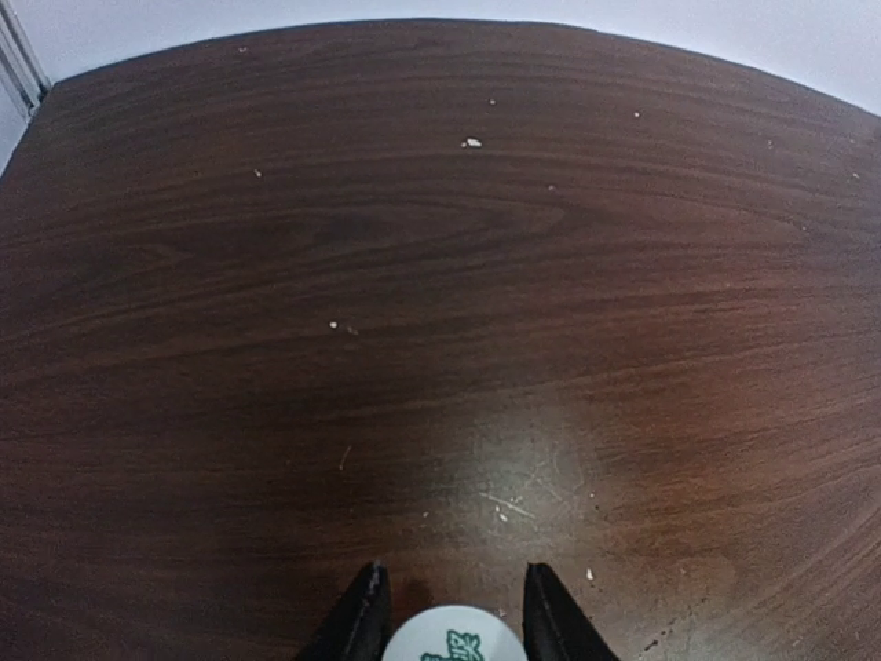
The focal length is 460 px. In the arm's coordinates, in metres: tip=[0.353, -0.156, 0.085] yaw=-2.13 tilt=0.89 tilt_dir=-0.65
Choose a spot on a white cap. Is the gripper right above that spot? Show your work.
White cap: at (475, 643)
Spot straight below the gripper: (434, 574)
Error right in the picture ≈ 0.005 m
Error up in the picture ≈ -0.015 m
Picture right, in the arm's axes = (cos(yaw), sin(yaw)) = (cos(-2.13), sin(-2.13)) = (-0.531, -0.848)
Picture up, in the arm's axes = (-sin(yaw), cos(yaw)) = (0.848, -0.531)
Move = error right · picture right + error up · picture up = 0.005 · (-0.531, -0.848) + (-0.015) · (0.848, -0.531) = (-0.015, 0.004) m
Goal = tip + move = (0.353, -0.156) + (-0.015, 0.004) = (0.338, -0.152) m
Distance to move = √((-0.015)² + 0.004²) = 0.016 m
Lined up (within 0.02 m)? 0.016 < 0.02, so yes
